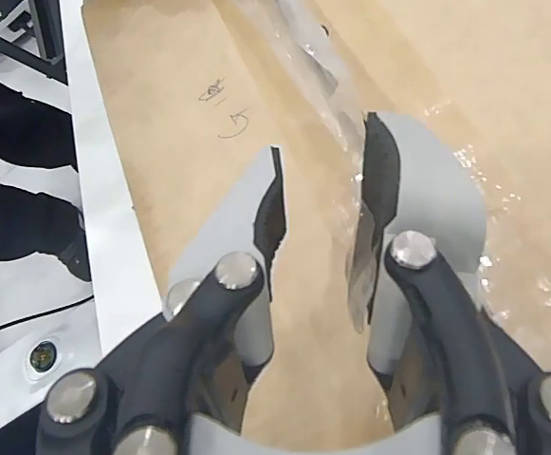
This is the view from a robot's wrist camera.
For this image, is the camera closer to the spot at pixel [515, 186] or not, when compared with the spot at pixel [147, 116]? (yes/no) yes
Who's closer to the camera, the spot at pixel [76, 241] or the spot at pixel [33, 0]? the spot at pixel [33, 0]
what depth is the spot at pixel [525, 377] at 0.073 m
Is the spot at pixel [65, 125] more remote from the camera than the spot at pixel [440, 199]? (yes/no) yes
